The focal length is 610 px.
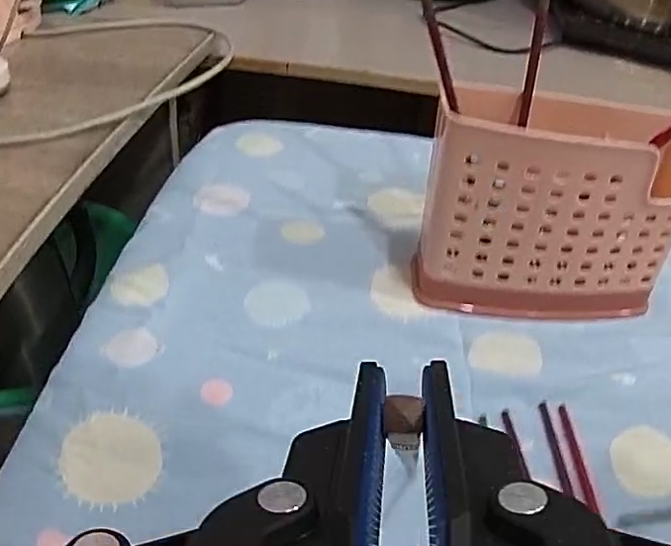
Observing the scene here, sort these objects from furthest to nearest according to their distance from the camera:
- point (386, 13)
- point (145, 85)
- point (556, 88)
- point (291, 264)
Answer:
1. point (386, 13)
2. point (556, 88)
3. point (145, 85)
4. point (291, 264)

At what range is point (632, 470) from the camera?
1.058 feet

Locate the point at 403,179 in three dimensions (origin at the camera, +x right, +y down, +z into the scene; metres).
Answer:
(0.062, -0.085, 0.552)

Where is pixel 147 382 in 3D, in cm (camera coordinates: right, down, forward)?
(-11.7, 6.8, 36.2)

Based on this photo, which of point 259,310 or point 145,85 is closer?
point 259,310

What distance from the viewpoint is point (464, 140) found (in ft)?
1.13

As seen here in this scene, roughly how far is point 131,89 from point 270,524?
0.52 metres

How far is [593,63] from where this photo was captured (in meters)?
0.76

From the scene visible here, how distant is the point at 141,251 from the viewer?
1.484ft

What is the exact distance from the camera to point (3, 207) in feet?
1.24

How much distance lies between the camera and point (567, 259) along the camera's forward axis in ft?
1.28

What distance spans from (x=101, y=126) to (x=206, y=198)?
0.11 m

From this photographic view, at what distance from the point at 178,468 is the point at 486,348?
0.21m

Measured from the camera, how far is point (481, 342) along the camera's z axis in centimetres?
40.0

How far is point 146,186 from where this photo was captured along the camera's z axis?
756 mm

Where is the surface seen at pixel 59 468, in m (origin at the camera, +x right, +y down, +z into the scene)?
(-0.158, 0.112, 0.309)

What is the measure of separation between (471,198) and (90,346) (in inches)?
10.45

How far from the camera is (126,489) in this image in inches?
12.03

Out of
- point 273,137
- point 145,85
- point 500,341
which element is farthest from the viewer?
point 273,137

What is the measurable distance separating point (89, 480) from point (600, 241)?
35.0 cm

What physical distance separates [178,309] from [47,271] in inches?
11.15

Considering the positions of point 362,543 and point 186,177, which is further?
point 186,177

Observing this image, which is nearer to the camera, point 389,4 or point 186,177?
point 186,177
